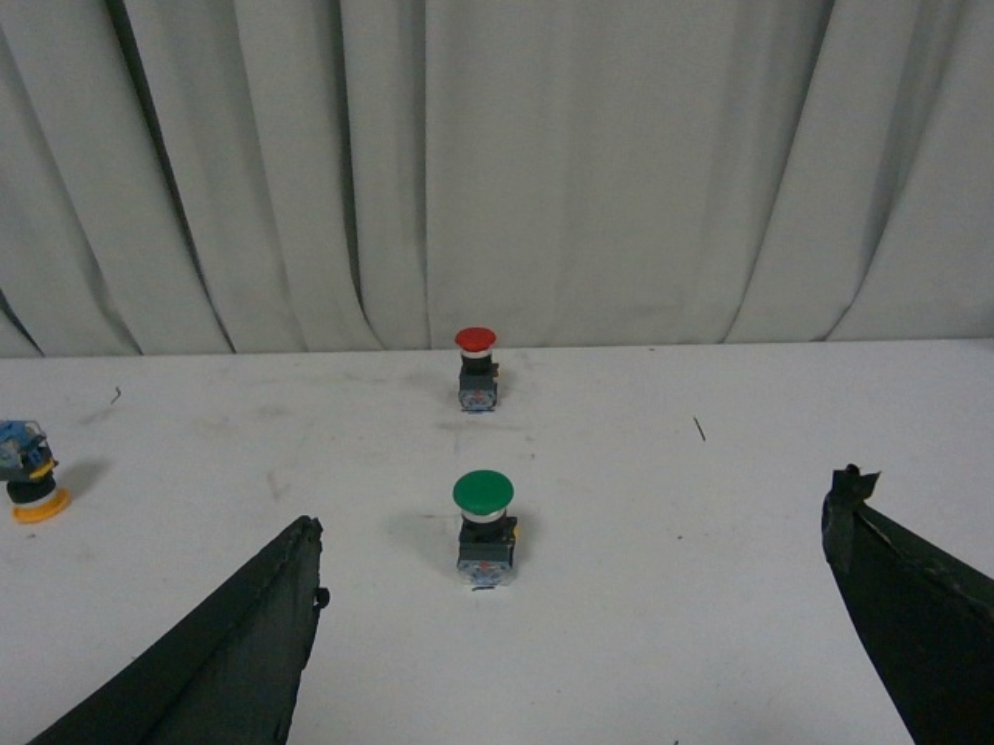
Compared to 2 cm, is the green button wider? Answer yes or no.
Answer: Yes
